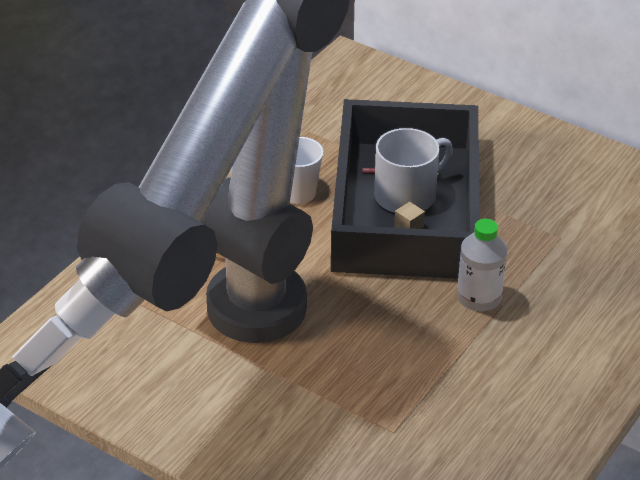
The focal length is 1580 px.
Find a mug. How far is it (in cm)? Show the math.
Pixel: (408, 168)
Edge pixels: (393, 211), (420, 130)
Size in the image = √((420 − 393)² + (211 − 130)²) = 85 px
Actual size ≈ 12.3 cm
Depth = focal length × actual size ÷ size in the image = 1580 × 12.3 ÷ 85 = 228.6 cm
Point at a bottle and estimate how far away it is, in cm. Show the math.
Pixel: (482, 267)
Edge pixels: (460, 263), (504, 267)
Size in the image = √((504 − 460)² + (267 − 263)²) = 44 px
Actual size ≈ 5.8 cm
Depth = focal length × actual size ÷ size in the image = 1580 × 5.8 ÷ 44 = 208.3 cm
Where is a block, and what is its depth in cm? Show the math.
Pixel: (409, 217)
Edge pixels: (395, 214), (423, 216)
Size in the image = √((423 − 395)² + (216 − 214)²) = 28 px
Actual size ≈ 4.1 cm
Depth = focal length × actual size ÷ size in the image = 1580 × 4.1 ÷ 28 = 231.4 cm
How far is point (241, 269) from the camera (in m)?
2.021
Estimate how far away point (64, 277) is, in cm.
216.3
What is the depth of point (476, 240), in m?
2.062
